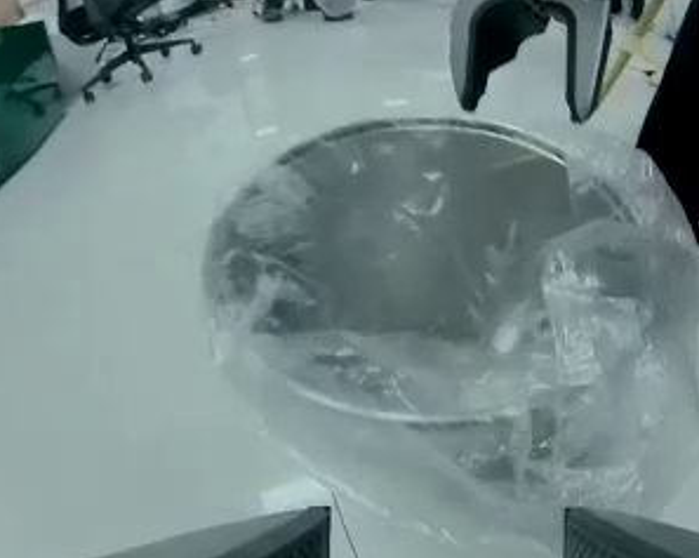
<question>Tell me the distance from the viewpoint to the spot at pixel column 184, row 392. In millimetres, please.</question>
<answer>483 mm</answer>
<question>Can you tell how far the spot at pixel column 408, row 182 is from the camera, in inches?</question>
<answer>11.3 in</answer>
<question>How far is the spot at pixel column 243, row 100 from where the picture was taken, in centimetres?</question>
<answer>121.1 cm</answer>
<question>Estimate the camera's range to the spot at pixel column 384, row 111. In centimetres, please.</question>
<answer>99.3 cm</answer>
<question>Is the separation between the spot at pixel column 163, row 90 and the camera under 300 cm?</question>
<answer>yes</answer>
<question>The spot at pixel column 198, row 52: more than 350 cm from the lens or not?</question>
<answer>no</answer>
